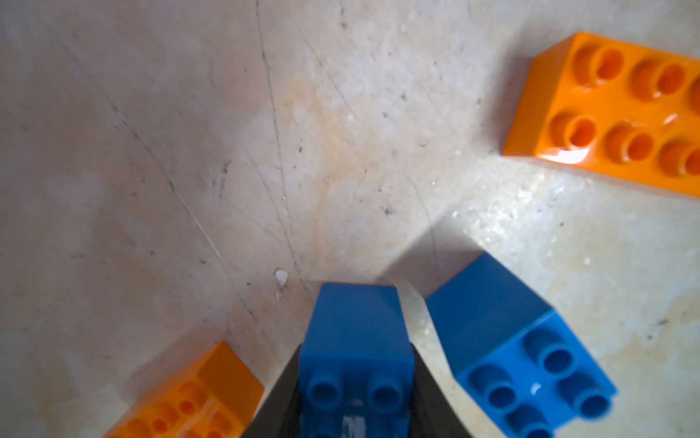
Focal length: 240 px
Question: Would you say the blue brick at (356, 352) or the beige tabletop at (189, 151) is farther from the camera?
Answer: The beige tabletop.

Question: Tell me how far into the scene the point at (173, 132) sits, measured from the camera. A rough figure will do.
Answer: 94 millimeters.

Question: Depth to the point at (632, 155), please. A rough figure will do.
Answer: 71 millimeters.

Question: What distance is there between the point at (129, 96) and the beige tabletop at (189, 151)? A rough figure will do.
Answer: 28 millimeters.

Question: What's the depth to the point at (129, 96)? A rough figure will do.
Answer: 92 millimeters.

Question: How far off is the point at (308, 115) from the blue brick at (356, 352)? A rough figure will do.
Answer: 75 millimeters.

